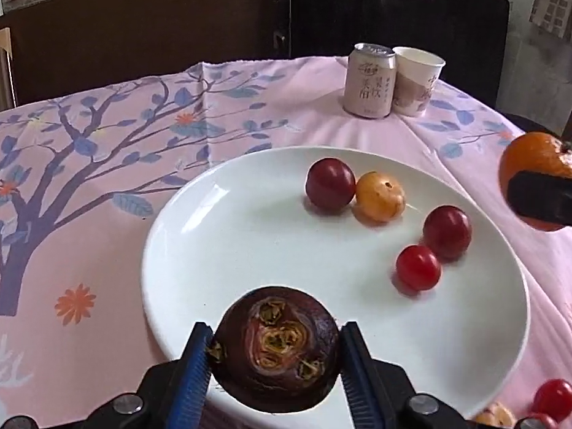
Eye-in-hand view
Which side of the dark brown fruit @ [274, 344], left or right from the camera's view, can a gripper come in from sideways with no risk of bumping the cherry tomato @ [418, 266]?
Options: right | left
left
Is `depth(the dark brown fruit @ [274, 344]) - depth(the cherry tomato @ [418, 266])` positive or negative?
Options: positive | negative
negative
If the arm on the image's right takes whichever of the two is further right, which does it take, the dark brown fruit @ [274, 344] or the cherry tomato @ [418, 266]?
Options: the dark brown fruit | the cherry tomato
the cherry tomato
